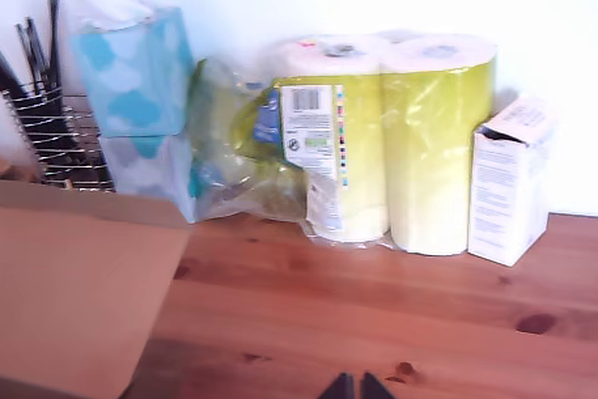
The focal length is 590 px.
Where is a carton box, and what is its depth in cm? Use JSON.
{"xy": [508, 215], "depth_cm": 62.3}
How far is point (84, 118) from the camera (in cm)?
83.0
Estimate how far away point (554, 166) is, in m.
0.70
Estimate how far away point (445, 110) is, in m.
0.59
